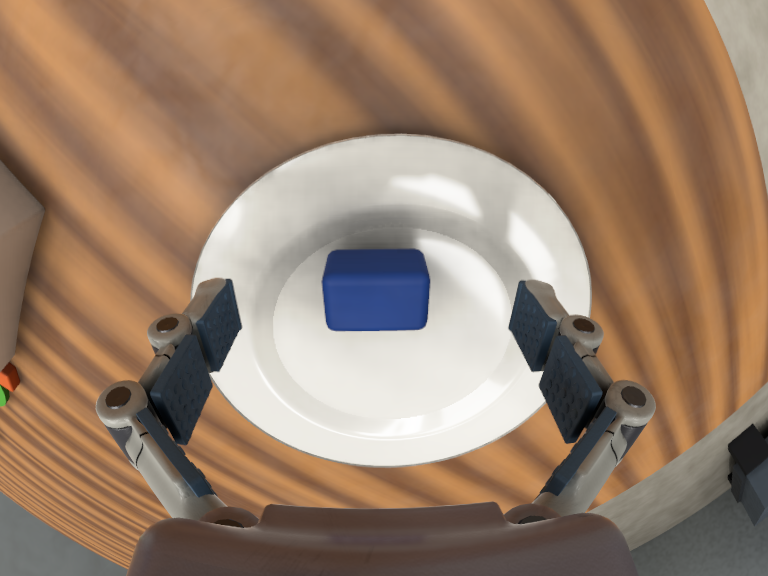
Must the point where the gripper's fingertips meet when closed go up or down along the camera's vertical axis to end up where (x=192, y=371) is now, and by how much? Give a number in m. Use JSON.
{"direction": "down", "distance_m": 0.019}

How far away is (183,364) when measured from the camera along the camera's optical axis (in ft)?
0.309

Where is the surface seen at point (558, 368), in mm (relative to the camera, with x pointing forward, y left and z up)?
(104, -53, -24)

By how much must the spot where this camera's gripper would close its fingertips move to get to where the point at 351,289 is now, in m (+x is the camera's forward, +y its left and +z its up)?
(-0.006, 0.009, 0.005)

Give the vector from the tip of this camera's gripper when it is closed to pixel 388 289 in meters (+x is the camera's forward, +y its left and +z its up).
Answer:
(-0.005, -0.005, 0.005)

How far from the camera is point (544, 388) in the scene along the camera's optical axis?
4.42 inches

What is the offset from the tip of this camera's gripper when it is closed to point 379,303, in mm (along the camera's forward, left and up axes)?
(-2, -1, 0)

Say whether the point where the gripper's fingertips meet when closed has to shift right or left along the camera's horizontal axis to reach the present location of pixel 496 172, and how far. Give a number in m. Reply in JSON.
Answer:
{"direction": "right", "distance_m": 0.048}

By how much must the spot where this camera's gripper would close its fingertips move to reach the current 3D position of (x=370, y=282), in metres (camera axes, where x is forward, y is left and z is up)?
(-0.006, 0.002, 0.008)

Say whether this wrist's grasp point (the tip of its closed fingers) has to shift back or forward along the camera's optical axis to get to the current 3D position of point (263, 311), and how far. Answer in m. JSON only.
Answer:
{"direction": "forward", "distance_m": 0.039}

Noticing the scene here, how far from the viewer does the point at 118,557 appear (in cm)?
50.6

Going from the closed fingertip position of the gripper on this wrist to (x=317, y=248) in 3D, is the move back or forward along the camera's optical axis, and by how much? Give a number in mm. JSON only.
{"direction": "forward", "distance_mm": 25}

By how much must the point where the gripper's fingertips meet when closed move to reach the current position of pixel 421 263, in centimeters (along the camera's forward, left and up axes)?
(0.1, -1.7, 1.5)

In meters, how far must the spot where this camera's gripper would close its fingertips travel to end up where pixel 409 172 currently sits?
0.052

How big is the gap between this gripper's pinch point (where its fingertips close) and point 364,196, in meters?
0.043

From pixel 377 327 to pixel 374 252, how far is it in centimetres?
3.0

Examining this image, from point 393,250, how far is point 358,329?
3.4 cm

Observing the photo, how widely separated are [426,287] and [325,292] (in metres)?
0.037

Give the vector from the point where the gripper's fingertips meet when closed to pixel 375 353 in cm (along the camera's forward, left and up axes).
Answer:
(5.9, 0.2, -2.9)

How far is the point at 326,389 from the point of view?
0.697ft
